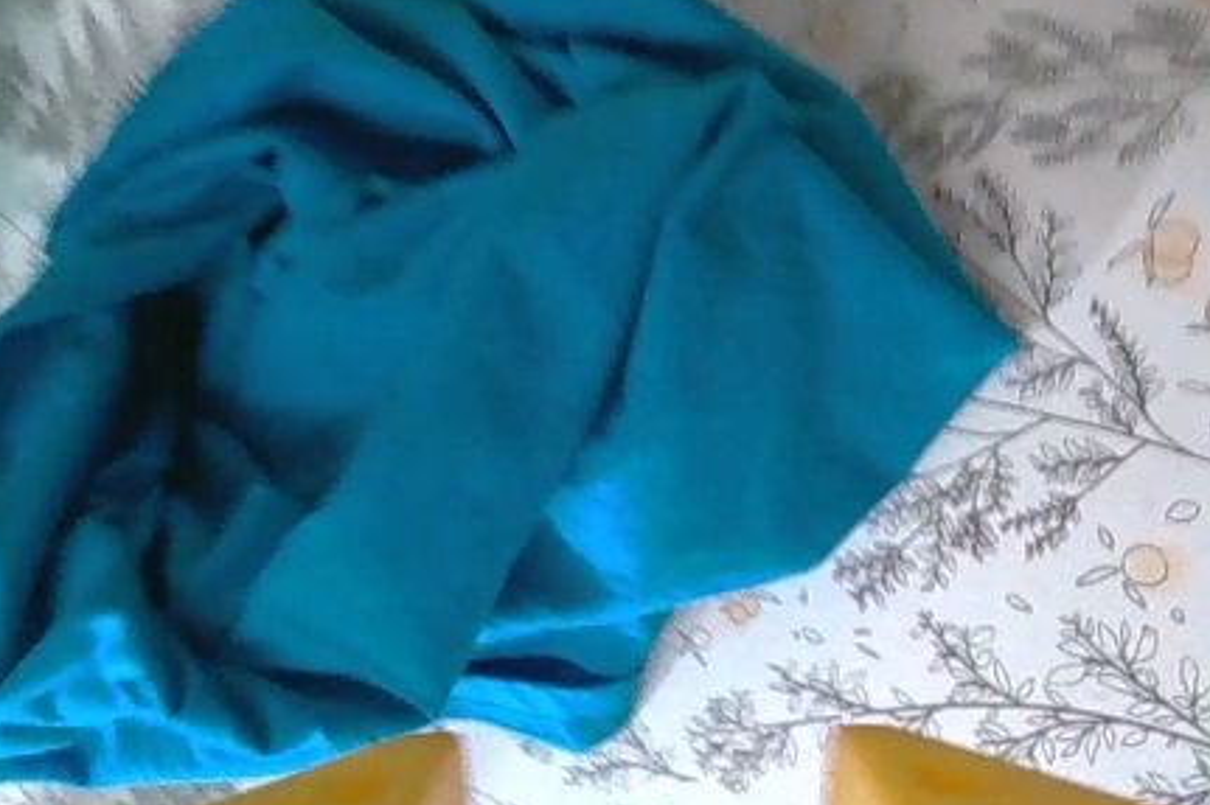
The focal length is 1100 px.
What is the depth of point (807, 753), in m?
0.27
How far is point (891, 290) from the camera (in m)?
0.23
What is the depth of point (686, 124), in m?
0.24
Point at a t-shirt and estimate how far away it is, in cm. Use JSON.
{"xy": [489, 340], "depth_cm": 23.2}
